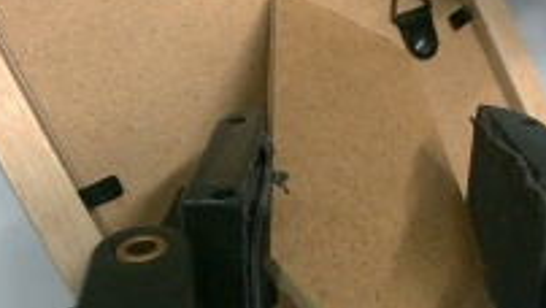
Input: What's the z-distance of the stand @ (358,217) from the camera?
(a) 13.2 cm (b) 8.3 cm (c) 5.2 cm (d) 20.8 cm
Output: b
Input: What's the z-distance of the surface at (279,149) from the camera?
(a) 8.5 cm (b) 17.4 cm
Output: a
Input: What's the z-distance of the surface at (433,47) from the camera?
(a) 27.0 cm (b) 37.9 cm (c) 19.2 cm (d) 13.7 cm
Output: d
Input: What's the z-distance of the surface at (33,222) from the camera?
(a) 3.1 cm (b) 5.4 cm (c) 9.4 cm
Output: c
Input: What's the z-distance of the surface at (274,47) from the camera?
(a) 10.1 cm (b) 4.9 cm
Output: a
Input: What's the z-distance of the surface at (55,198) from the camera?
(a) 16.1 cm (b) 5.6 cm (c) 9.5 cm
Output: c
